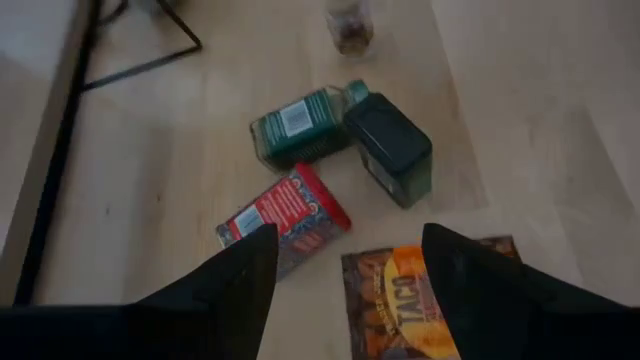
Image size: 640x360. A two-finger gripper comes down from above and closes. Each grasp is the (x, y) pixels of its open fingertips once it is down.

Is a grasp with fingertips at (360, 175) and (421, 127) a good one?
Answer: Yes

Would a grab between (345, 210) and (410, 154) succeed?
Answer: No

